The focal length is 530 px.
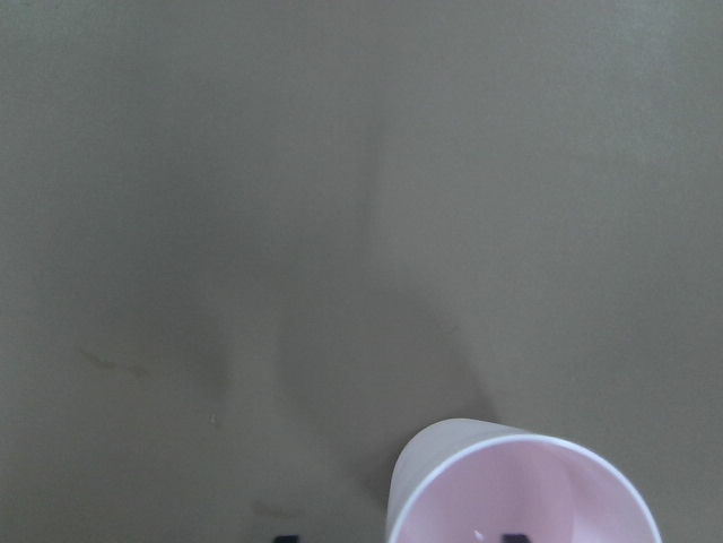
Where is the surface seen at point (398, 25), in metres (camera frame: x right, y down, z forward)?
(0.016, -0.112, 0.236)

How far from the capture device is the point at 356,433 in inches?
8.66

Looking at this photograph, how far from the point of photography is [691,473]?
225 millimetres

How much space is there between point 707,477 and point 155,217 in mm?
262

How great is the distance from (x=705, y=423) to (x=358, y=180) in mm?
184

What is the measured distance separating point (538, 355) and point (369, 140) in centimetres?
11.8

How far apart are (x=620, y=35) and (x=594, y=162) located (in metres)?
0.062

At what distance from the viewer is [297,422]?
219 mm

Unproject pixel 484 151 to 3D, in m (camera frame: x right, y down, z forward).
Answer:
(0.054, -0.055, 0.233)

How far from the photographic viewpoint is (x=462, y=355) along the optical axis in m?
0.225

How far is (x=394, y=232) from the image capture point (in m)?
0.228

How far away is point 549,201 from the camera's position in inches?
9.14

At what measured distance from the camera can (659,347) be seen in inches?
9.01

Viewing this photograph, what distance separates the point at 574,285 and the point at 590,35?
0.378 ft

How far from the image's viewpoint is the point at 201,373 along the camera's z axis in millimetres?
219

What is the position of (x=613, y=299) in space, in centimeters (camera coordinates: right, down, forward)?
(11.0, 1.1, 23.0)

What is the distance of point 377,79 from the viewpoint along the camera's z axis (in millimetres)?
234

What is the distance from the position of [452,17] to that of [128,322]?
0.641ft
